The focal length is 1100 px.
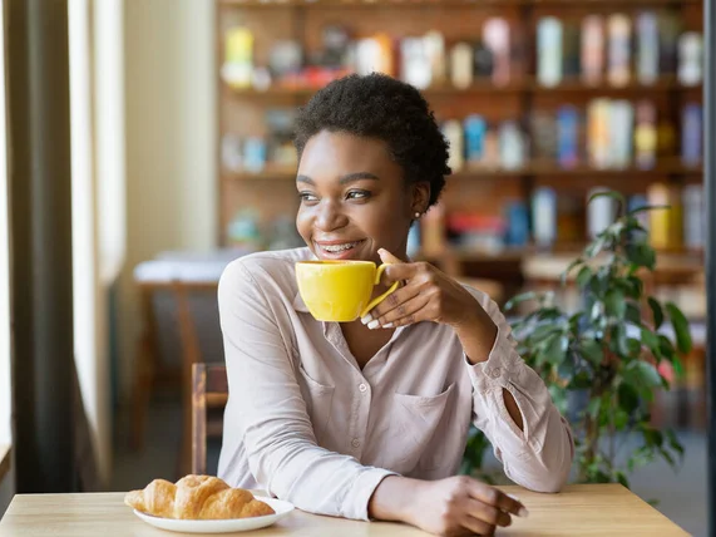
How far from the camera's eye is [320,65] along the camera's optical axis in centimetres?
612

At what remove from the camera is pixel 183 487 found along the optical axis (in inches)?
50.3

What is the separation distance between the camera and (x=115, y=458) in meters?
4.75

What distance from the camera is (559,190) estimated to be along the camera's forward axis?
6324 millimetres

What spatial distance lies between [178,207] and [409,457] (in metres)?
4.74

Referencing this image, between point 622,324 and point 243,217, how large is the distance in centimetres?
409

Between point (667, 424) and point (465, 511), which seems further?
point (667, 424)

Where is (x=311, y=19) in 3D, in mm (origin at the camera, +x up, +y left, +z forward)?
(1414, 264, 6234)

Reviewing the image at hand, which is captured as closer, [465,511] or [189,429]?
[465,511]

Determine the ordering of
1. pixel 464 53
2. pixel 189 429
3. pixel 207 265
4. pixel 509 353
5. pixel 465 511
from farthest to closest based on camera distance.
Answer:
pixel 464 53, pixel 207 265, pixel 189 429, pixel 509 353, pixel 465 511

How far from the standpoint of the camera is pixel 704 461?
477cm

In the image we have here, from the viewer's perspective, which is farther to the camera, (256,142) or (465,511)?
(256,142)

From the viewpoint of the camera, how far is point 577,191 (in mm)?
6320

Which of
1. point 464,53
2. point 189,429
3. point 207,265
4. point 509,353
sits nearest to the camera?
point 509,353

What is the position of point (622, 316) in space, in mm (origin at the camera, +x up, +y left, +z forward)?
(-99, -543, 2254)

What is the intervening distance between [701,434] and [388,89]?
13.2 ft

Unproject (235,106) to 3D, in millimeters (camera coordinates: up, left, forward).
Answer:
(926, 701, 6256)

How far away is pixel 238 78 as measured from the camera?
238 inches

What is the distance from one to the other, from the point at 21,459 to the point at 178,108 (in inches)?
166

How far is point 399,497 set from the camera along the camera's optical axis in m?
1.30

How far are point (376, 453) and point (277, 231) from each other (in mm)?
4553

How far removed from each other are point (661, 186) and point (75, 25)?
11.8 feet

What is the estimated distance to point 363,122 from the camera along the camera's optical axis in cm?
163
